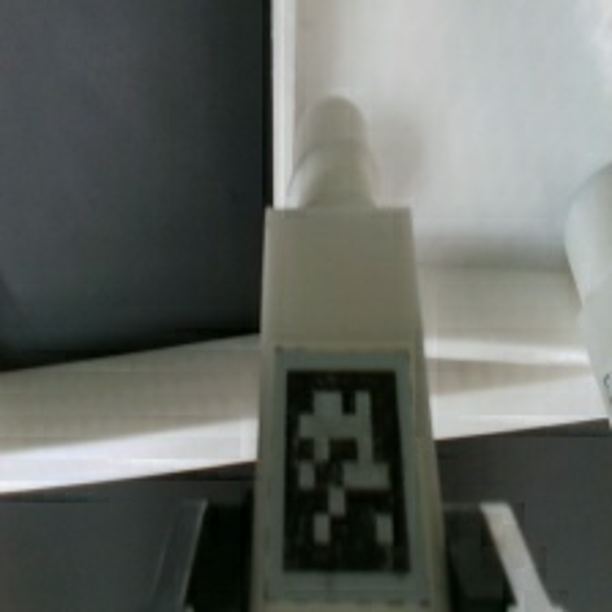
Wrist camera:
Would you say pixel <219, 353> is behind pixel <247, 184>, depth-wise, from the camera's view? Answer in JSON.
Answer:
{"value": true}
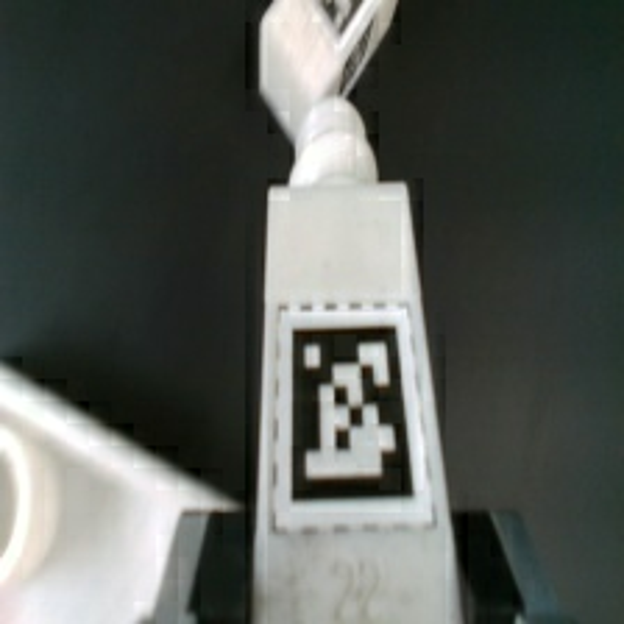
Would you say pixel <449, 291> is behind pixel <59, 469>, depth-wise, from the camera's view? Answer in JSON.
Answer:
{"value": true}
